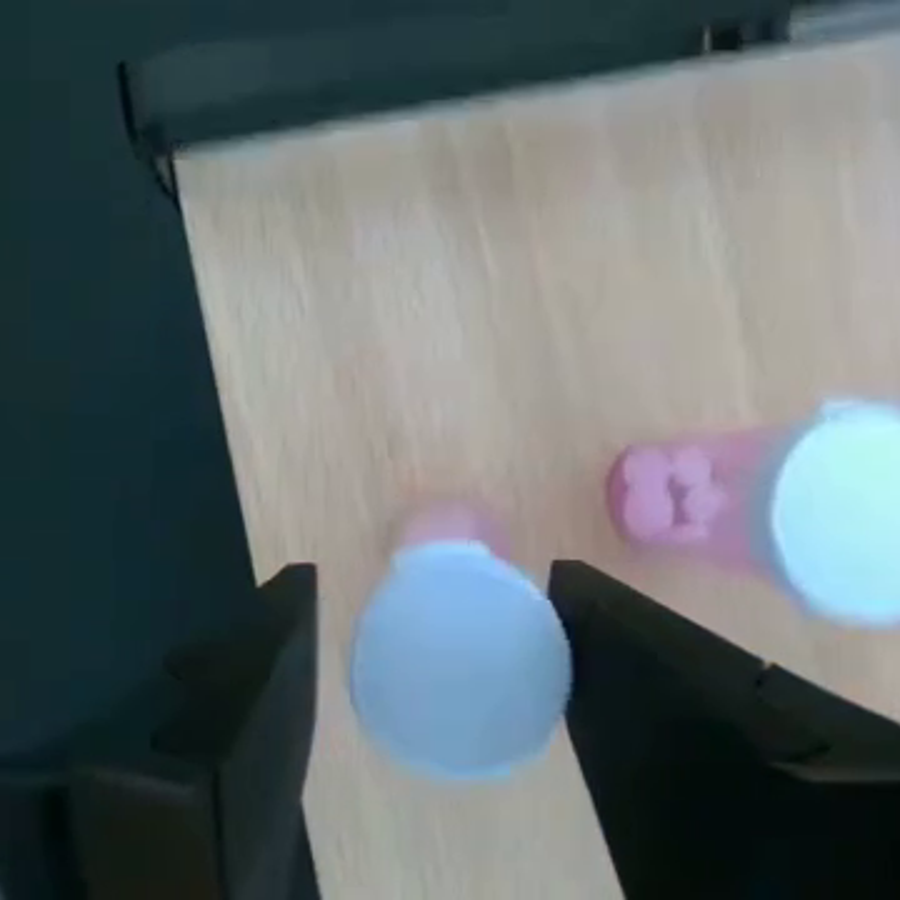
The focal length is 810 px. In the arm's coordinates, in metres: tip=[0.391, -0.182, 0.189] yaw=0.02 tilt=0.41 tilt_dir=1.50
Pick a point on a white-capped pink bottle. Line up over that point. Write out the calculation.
White-capped pink bottle: pixel (463, 656)
Spot straight below the gripper: (430, 592)
Error right in the image ≈ 0.001 m
Error up in the image ≈ -0.004 m
Image right, in the arm's axes = (cos(yaw), sin(yaw)) = (cos(0.02), sin(0.02)) = (1.000, 0.020)
Image up, in the arm's axes = (-sin(yaw), cos(yaw)) = (-0.020, 1.000)
Move = error right × image right + error up × image up = 0.001 × (1.000, 0.020) + (-0.004) × (-0.020, 1.000) = (0.001, -0.004) m
New position = tip + move = (0.391, -0.182) + (0.001, -0.004) = (0.392, -0.186) m
Distance to move = √(0.001² + (-0.004)²) = 0.004 m
Lined up before moving (within 0.02 m)? 0.004 < 0.02, so yes
